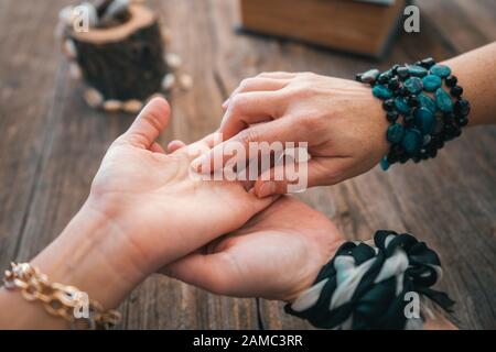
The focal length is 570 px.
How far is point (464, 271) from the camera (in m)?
0.424
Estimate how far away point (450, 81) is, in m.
0.394
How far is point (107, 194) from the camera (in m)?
0.353
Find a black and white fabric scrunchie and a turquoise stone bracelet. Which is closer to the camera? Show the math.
Black and white fabric scrunchie: at (370, 285), depth: about 33.6 cm
Turquoise stone bracelet: at (418, 108), depth: about 38.3 cm
Depths: 33.6 < 38.3
Closer: black and white fabric scrunchie
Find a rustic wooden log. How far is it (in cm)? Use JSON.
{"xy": [122, 56], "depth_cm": 57.9}
